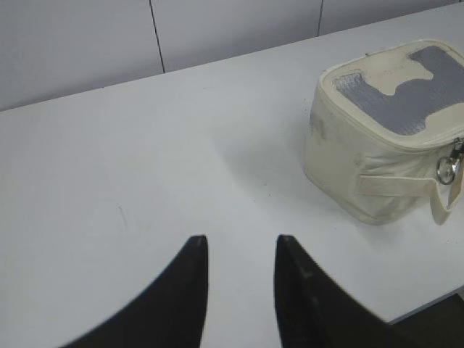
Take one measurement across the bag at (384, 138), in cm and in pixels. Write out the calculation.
Real size ≈ 20.0 cm
Opposite edges: (384, 51), (384, 222)
Size in pixels = 222 − 51 = 171 px
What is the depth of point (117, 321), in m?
0.071
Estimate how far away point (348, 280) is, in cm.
37.8
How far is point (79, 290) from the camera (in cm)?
37.4
